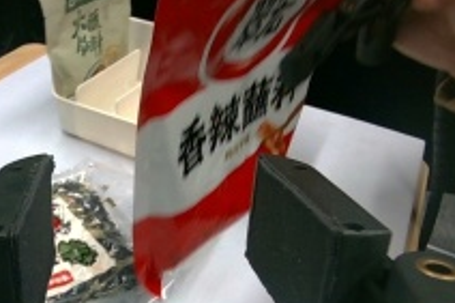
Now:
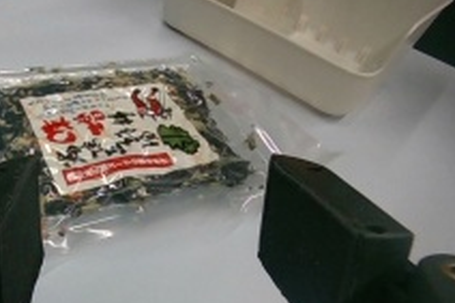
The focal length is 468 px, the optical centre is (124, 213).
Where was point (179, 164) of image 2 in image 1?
[79, 278]
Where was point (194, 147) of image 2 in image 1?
[92, 257]
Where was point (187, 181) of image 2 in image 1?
[87, 294]
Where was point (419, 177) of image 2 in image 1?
hidden
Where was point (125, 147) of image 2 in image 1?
hidden
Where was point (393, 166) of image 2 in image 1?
hidden
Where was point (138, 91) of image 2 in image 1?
hidden
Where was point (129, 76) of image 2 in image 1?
hidden
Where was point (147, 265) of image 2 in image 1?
out of view
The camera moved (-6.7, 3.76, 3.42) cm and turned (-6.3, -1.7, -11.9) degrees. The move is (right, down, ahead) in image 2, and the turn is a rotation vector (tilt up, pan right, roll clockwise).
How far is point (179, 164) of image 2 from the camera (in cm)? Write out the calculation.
Match in image 1: (79, 278)
Lens distortion: small
Corrected for the turn = (79, 278) rotated by (6.3, 1.7, 11.9) degrees = (86, 217)
Shift in x = 86 − 179 = -93 px
Pixels from centre = 86 − 124 = -38 px
Depth = (focal length × move right − pixels from centre × move ahead) / shift = (468 × (-6.7) − (-38) × 3.42) / (-93) = (-3135.6 − (-129.96)) / (-93) = -3005.64 / (-93) = 32.3 cm
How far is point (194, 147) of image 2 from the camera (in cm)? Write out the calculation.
Match in image 1: (92, 257)
Lens distortion: small
Corrected for the turn = (92, 257) rotated by (6.3, 1.7, 11.9) degrees = (103, 200)
Shift in x = 103 − 194 = -91 px
Pixels from centre = 103 − 124 = -21 px
Depth = (focal length × move right − pixels from centre × move ahead) / shift = (468 × (-6.7) − (-21) × 3.42) / (-91) = (-3135.6 − (-71.82)) / (-91) = -3063.78 / (-91) = 33.7 cm
